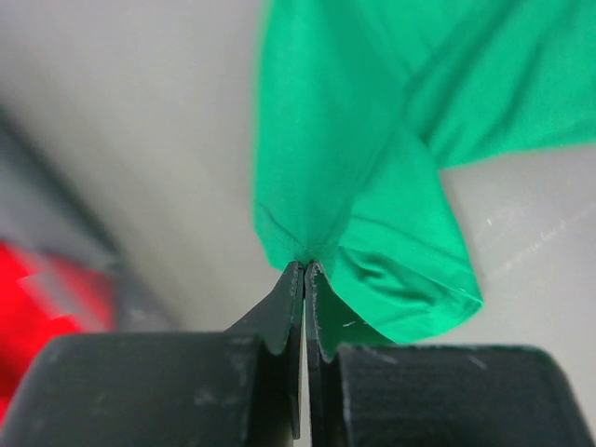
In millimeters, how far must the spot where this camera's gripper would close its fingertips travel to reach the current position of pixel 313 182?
88

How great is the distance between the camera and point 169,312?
332mm

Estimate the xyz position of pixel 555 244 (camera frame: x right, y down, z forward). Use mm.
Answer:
(153, 12, 218)

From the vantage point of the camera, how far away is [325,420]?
6.0 centimetres

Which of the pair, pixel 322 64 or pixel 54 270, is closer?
pixel 322 64

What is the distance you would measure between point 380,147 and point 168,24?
0.18 metres

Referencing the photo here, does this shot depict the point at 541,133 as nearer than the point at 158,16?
Yes

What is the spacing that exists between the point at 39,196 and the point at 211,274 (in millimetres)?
157

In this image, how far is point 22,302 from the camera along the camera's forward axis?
0.996 ft

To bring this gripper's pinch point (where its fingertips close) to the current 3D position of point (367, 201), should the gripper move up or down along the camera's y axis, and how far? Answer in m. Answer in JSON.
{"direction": "up", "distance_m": 0.034}

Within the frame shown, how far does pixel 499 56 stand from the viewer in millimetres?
198

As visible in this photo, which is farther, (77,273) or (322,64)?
(77,273)

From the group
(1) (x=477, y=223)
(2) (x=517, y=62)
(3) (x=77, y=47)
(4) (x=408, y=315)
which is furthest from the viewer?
(3) (x=77, y=47)

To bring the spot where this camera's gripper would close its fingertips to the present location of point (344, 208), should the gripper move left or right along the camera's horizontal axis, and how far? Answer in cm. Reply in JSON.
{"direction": "right", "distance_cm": 2.5}

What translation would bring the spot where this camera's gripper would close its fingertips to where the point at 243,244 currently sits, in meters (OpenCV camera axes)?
(-0.048, -0.003, 0.139)

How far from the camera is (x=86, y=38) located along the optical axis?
291mm

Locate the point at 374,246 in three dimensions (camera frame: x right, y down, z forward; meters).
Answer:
(0.047, 0.015, 0.238)

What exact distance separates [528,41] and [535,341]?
18.3 centimetres

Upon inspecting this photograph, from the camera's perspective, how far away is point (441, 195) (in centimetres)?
22.2

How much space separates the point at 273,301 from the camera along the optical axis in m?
0.10

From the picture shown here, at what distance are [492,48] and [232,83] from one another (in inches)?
6.55

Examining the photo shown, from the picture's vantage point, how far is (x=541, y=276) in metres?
0.23

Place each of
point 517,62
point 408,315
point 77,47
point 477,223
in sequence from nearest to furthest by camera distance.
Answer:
1. point 517,62
2. point 477,223
3. point 408,315
4. point 77,47

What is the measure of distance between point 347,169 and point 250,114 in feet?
0.28

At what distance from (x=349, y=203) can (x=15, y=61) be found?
1.073 ft

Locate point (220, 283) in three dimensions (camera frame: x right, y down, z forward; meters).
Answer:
(-0.069, 0.050, 0.305)

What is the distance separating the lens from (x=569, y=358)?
0.23 metres
